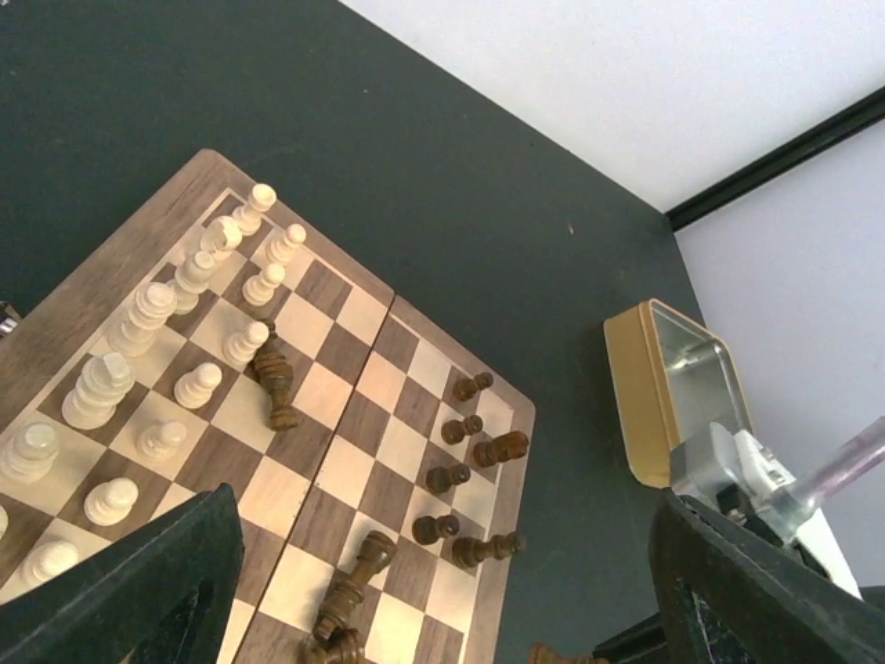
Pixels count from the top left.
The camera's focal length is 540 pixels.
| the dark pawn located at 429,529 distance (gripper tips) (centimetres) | 21.2 |
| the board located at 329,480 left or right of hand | left |
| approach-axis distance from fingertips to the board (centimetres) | 14.8 |
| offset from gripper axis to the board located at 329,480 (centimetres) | left: 6.2, then down: 11.8 |
